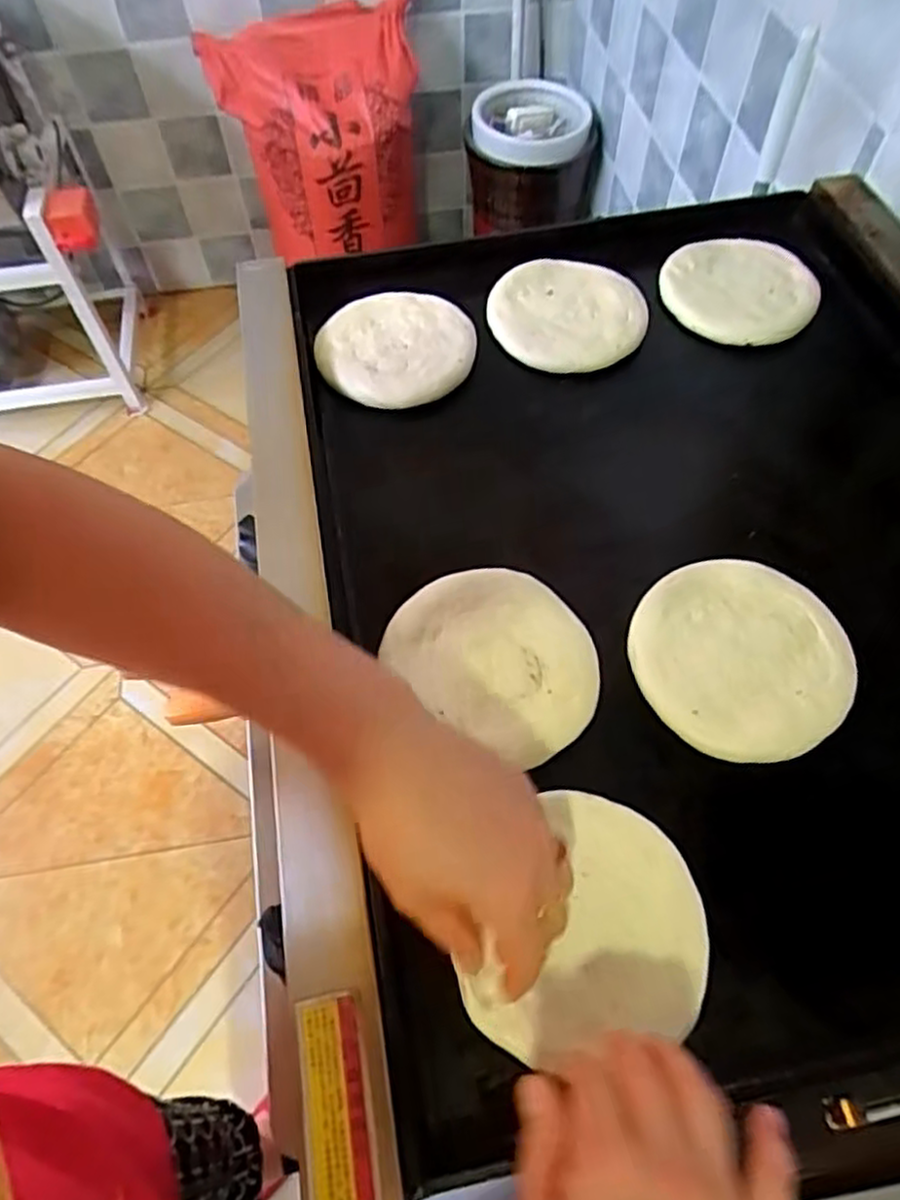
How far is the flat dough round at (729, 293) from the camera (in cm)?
62.3
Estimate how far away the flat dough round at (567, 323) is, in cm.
60.7
